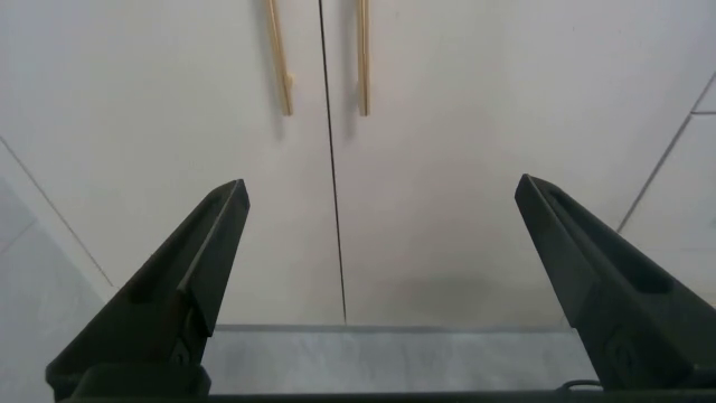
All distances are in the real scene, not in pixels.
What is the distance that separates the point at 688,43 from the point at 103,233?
29.81 inches

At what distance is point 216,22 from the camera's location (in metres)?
0.343

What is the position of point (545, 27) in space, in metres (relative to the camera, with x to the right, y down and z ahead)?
(0.180, -0.169, 0.347)

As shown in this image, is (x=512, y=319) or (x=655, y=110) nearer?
(x=655, y=110)

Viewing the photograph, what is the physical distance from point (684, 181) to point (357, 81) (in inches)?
17.88

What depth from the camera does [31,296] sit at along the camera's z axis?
52.5 cm

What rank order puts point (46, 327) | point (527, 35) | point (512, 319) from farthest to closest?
point (512, 319) > point (46, 327) > point (527, 35)

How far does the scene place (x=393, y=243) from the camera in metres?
0.560

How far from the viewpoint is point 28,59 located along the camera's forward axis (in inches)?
14.32

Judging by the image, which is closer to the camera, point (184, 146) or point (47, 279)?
point (184, 146)

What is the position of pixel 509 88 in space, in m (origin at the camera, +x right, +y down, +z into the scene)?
(0.162, -0.123, 0.389)

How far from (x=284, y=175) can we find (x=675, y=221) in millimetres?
565

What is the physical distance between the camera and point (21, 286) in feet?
1.672

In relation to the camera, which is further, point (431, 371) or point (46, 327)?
point (431, 371)

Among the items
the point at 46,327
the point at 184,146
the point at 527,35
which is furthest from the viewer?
the point at 46,327

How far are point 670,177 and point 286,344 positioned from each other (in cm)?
75.5

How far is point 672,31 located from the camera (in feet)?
1.154

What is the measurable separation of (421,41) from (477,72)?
68mm

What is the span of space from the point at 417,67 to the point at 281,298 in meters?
0.470

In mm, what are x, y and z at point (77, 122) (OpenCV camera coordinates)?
(-321, -93, 412)

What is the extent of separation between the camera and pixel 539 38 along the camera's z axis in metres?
0.354

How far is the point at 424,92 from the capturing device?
0.392 meters

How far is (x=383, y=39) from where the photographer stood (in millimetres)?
355
